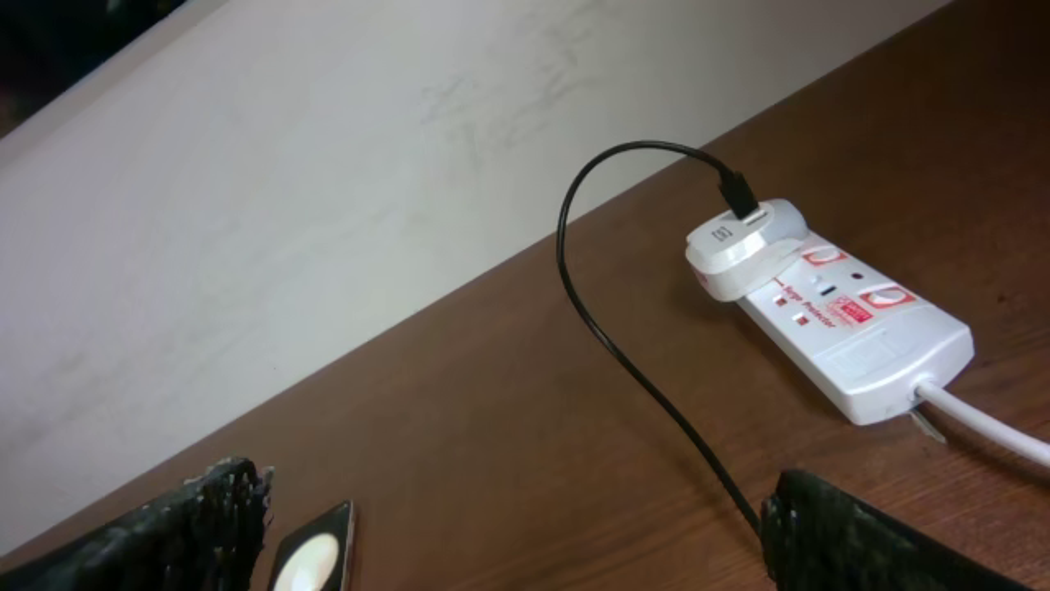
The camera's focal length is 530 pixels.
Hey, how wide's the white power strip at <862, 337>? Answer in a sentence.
The breadth of the white power strip at <862, 337> is about 6.9 centimetres.
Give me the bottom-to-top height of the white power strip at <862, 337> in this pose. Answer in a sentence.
In this pose, the height of the white power strip at <862, 337> is 2.8 centimetres.
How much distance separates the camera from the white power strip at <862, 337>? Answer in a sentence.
The white power strip at <862, 337> has a depth from the camera of 26.1 centimetres.
